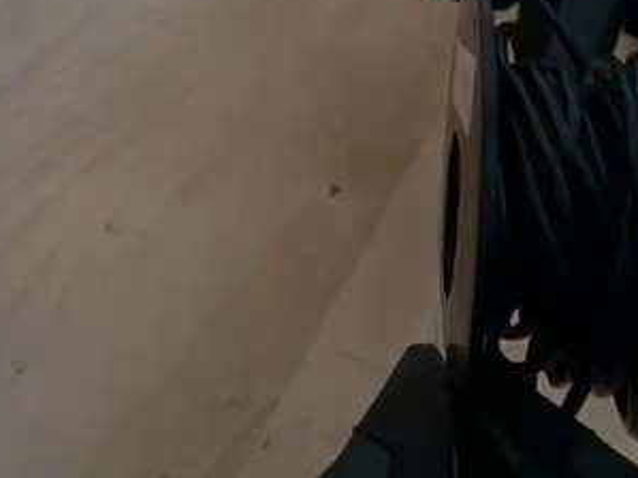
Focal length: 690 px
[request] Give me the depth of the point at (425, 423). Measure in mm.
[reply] roughly 75 millimetres
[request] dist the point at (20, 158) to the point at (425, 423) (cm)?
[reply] roughly 11.8 centimetres
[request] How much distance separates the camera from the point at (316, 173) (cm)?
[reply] roughly 20.8 centimetres
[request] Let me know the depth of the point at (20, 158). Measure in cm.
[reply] roughly 15.7 centimetres
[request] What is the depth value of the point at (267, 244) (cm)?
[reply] roughly 18.2 centimetres
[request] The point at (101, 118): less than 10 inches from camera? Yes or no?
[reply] yes
